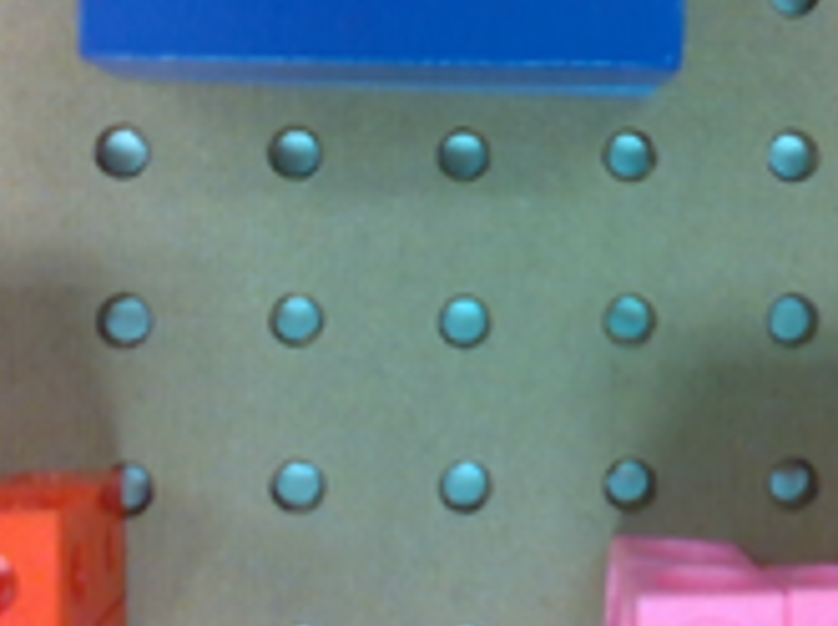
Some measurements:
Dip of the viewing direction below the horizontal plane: 88 deg
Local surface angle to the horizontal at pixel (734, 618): 10 deg
